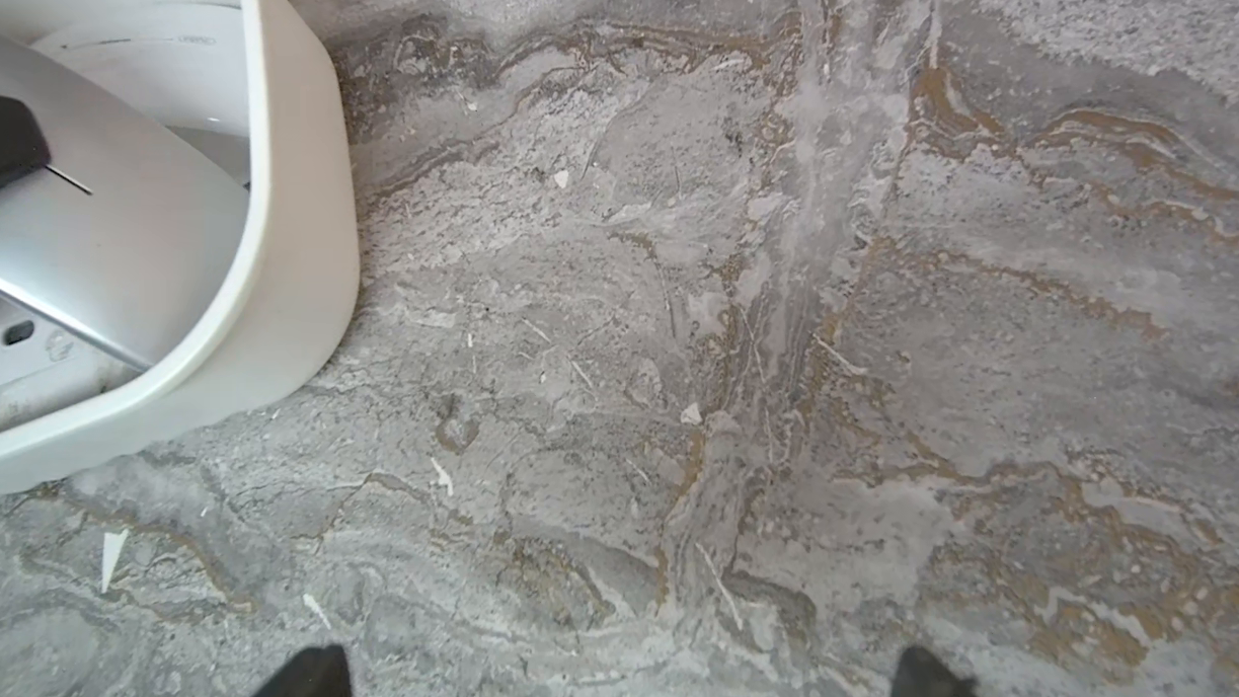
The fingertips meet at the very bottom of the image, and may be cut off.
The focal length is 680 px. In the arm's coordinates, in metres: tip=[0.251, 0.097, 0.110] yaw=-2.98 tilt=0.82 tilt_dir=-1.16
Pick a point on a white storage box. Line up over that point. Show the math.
White storage box: at (248, 365)
Going straight down, the gripper lands at: (715, 612)
Error right in the image ≈ -0.124 m
Error up in the image ≈ 0.061 m
Image right, in the arm's axes = (cos(yaw), sin(yaw)) = (cos(-2.98), sin(-2.98)) = (-0.987, -0.161)
Image up, in the arm's axes = (-sin(yaw), cos(yaw)) = (0.161, -0.987)
Move = error right × image right + error up × image up = -0.124 × (-0.987, -0.161) + 0.061 × (0.161, -0.987) = (0.132, -0.040) m
Goal = tip + move = (0.251, 0.097) + (0.132, -0.040) = (0.383, 0.057) m
Length of the move = √(0.132² + (-0.040)²) = 0.138 m
Lined up before the move (within 0.02 m)? 0.138 ≥ 0.02, so no
